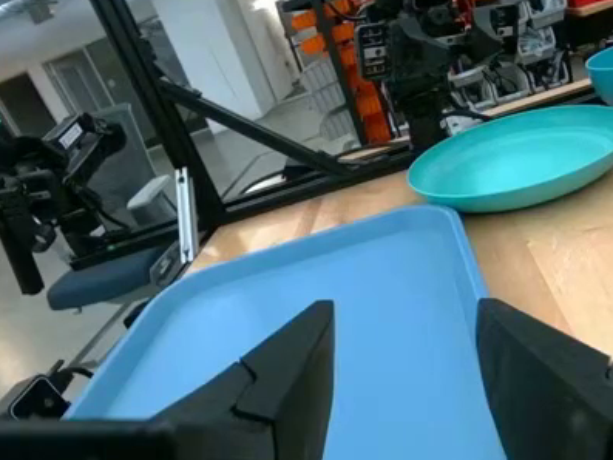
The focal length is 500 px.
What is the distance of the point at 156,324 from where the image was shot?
1.775 feet

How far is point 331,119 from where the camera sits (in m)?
2.869

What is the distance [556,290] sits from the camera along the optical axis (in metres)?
0.356

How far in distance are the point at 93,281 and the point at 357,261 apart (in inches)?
58.08

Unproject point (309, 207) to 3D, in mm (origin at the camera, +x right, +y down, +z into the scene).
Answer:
(6, -33, 733)

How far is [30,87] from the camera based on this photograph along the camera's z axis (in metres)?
4.973

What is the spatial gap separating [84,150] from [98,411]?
1.829 ft

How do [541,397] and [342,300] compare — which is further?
[342,300]

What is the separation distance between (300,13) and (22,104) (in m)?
3.537

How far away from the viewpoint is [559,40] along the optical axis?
6.869ft

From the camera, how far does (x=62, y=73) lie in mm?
5014

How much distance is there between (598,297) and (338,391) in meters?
0.195

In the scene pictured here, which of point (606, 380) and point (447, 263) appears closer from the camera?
point (606, 380)

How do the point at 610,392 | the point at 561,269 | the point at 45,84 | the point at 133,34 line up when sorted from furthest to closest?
the point at 45,84 → the point at 133,34 → the point at 561,269 → the point at 610,392

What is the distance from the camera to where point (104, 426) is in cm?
3.6

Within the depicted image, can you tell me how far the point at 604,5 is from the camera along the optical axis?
1.922 metres

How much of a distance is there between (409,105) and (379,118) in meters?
2.002

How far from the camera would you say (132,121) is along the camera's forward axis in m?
2.149

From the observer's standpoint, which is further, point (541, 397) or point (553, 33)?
point (553, 33)

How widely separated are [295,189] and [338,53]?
198.9 cm

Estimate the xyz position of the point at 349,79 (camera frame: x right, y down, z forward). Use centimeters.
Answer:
(23.1, -78.6, 259.8)

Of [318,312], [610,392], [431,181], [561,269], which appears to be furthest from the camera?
[431,181]

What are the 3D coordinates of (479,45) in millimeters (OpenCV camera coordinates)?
(178, -190, 497)
